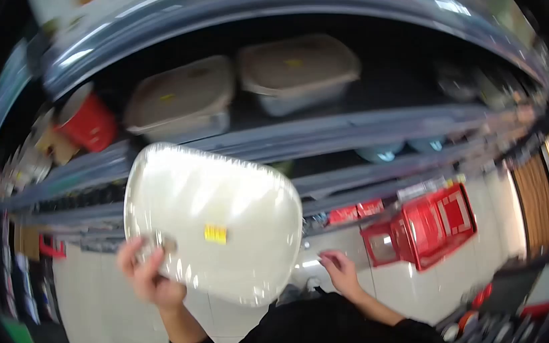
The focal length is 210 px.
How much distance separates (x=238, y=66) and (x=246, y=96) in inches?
1.95

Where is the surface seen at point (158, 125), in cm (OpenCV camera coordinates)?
(-16.8, -6.5, 25.9)

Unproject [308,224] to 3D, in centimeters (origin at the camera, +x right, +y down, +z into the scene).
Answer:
(17.4, 27.3, 103.0)

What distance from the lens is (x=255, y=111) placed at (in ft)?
1.040

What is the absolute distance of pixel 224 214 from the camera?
0.175 meters

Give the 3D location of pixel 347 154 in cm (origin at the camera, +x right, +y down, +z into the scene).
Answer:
(19.4, -4.4, 52.3)

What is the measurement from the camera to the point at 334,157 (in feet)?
1.714

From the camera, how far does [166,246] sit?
0.595 ft

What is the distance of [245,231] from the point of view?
173 mm

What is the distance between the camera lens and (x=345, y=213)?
1.111m

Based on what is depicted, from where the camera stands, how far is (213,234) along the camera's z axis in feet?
0.582

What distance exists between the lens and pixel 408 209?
0.943 m

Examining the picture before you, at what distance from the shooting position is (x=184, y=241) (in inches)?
7.11
